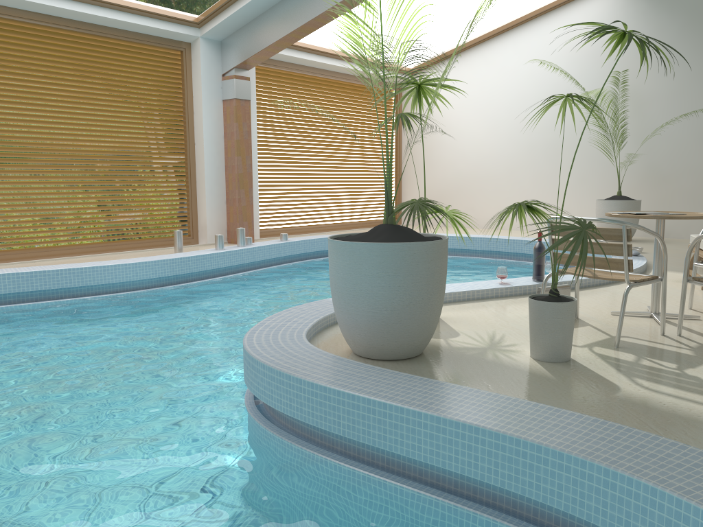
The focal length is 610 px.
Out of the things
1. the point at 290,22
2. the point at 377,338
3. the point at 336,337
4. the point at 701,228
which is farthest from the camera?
the point at 701,228

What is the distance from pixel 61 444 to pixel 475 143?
10.5m

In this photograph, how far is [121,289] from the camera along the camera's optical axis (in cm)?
676

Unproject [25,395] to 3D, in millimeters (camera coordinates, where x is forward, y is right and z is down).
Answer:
(3487, -1866, 757)

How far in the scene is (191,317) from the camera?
216 inches

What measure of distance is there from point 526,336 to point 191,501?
2245 mm

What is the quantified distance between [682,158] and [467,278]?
4809 millimetres

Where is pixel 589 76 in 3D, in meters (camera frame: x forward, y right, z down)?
(10.54, 4.12, -3.24)

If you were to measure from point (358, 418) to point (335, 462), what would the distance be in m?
0.26

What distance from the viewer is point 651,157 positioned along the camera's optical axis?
1003 cm

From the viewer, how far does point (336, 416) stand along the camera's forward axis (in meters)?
2.60

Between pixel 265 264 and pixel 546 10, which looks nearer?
pixel 265 264

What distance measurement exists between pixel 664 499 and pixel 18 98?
8.16m

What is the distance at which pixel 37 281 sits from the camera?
615cm

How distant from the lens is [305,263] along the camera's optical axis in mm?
9130

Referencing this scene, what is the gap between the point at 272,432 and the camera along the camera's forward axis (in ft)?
9.65

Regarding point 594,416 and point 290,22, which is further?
point 290,22

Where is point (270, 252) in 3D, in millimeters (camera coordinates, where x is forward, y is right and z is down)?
(8610, -1151, -160)

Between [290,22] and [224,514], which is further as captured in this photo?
[290,22]

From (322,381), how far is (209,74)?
7482 millimetres

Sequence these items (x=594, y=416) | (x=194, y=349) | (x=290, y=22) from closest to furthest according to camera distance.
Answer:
(x=594, y=416)
(x=194, y=349)
(x=290, y=22)

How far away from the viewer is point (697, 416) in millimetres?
2451

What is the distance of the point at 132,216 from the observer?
8.82 m
